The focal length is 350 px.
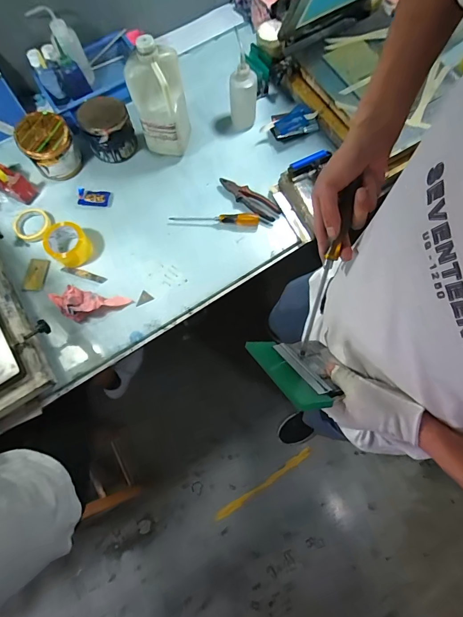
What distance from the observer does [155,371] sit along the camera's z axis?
159.5 cm

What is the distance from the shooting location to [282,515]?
1.421 metres

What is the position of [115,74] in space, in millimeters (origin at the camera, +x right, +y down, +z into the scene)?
(-380, -771, 1144)

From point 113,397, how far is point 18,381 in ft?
2.536

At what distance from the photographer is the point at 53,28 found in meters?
0.943

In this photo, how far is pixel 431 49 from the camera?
0.394 metres

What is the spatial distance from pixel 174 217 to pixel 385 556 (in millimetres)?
1494

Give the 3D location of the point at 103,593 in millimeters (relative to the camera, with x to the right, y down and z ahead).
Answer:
(-493, 1095, 1335)

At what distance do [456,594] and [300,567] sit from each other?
57.2 centimetres

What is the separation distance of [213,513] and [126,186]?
1281 millimetres

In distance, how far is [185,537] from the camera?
140.5 cm

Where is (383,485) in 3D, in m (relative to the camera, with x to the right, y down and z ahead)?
(0.621, 0.721, 1.420)

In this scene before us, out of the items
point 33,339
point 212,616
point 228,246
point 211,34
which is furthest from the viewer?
point 212,616

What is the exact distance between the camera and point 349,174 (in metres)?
0.429

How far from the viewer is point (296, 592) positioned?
134.2cm

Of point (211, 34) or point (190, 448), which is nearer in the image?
point (211, 34)

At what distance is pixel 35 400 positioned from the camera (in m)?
0.826

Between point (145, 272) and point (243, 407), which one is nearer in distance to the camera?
point (145, 272)

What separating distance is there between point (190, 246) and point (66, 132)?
46.6 centimetres

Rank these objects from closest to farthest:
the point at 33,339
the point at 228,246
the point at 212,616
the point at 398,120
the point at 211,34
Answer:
1. the point at 398,120
2. the point at 33,339
3. the point at 228,246
4. the point at 211,34
5. the point at 212,616

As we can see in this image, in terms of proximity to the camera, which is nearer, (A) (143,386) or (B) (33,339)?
(B) (33,339)

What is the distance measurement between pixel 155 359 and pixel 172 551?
30.65 inches

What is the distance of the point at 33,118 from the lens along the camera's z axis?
91.2 centimetres
